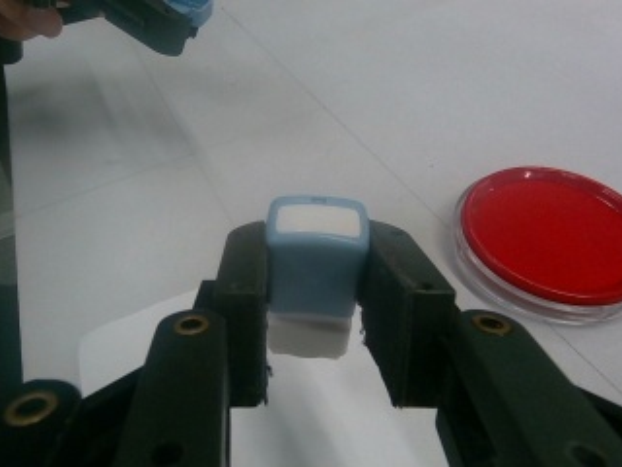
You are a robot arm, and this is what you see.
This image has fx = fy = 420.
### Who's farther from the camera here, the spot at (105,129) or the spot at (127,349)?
the spot at (105,129)

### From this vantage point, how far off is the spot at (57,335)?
17.7 centimeters

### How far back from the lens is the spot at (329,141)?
25.7 centimeters

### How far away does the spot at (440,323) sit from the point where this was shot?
7.5 centimeters

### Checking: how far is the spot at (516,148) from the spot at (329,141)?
10.5 centimeters

